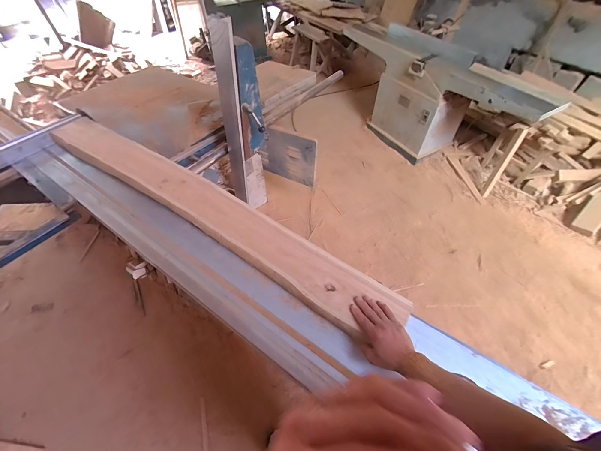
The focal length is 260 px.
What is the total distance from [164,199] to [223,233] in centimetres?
28.6

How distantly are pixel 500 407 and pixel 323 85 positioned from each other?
5.957 feet

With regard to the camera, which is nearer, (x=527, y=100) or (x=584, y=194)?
(x=527, y=100)

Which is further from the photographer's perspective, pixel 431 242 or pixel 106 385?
pixel 431 242

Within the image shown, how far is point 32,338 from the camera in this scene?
4.907 ft

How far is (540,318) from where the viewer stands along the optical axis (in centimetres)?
138.8

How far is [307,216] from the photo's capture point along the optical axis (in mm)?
2063

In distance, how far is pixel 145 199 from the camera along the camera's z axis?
0.997 metres

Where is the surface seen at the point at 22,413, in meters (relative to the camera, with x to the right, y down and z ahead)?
(-1.349, 0.915, 1.278)

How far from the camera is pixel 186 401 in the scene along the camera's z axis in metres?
1.269

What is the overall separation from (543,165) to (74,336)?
3086 millimetres

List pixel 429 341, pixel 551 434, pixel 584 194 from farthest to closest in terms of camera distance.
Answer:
pixel 584 194
pixel 429 341
pixel 551 434

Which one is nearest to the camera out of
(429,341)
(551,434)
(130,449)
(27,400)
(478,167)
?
(551,434)

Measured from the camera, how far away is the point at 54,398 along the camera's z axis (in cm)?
131.8

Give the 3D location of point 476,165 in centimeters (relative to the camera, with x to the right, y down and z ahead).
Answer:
(135.0, -46.3, 202.2)

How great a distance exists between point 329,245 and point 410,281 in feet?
1.877

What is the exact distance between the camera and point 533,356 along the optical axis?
4.201 feet

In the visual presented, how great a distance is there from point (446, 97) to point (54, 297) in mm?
2901

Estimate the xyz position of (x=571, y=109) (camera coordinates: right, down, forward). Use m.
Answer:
(1.353, -0.577, 1.312)

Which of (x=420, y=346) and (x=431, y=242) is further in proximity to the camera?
(x=431, y=242)

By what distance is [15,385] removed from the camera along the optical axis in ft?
4.371

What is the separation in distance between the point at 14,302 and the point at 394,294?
87.43 inches

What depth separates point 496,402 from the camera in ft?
1.371
